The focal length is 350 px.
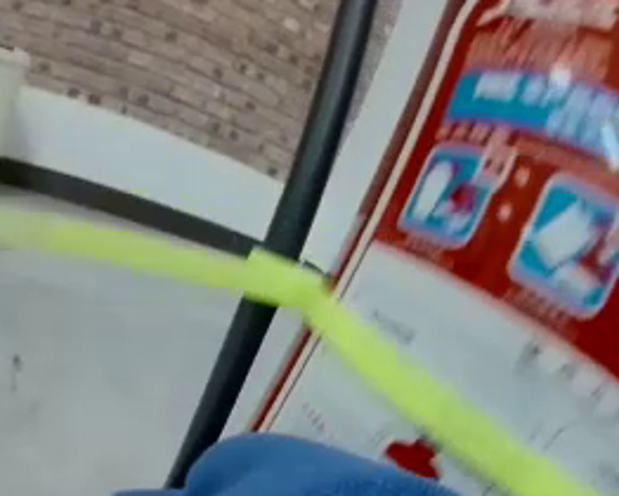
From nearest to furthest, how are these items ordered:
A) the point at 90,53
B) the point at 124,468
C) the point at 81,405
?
the point at 124,468
the point at 81,405
the point at 90,53

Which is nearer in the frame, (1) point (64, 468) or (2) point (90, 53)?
(1) point (64, 468)

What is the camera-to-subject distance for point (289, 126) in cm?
145.7

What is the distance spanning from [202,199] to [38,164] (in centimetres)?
60.0

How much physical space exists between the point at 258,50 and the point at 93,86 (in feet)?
2.005

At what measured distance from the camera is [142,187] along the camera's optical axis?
120.8 centimetres

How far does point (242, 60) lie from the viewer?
130.9 centimetres

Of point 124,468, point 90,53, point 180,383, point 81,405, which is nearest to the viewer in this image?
point 124,468

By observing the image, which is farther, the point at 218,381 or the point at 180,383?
the point at 180,383

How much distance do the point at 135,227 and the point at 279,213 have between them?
1140 mm

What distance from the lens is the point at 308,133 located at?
12.7 centimetres

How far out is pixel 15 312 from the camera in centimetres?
32.6

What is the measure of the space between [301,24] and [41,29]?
0.934 metres

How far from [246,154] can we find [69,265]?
0.958 metres

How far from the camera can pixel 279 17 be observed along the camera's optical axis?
1.331 meters

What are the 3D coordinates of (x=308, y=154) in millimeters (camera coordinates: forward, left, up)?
(125, 0, 31)

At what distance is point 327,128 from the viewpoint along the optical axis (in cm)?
12.5

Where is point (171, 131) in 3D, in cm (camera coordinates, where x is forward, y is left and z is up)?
(124.4, 47.5, 44.3)

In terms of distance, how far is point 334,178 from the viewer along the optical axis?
1571 millimetres

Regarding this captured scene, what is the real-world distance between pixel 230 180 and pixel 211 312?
33.16 inches

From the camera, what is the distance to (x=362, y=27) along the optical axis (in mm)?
130

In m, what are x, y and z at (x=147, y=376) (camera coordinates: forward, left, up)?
(0.343, 0.174, -0.138)
